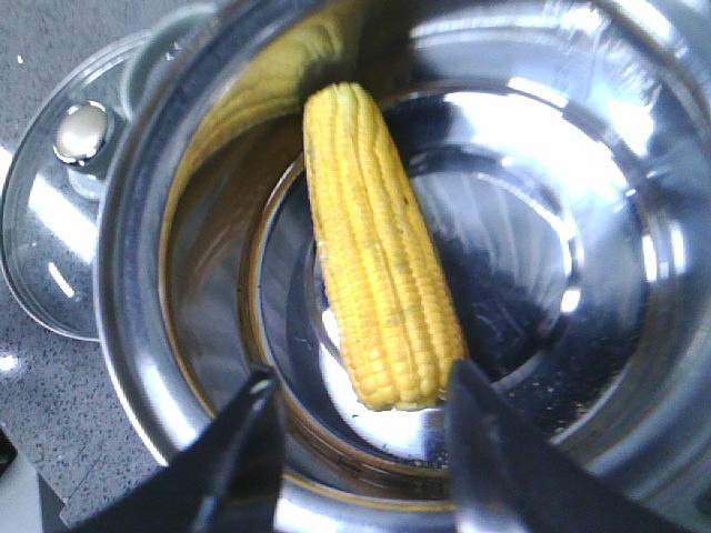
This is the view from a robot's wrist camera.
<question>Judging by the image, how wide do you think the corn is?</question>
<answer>1.8 inches.</answer>
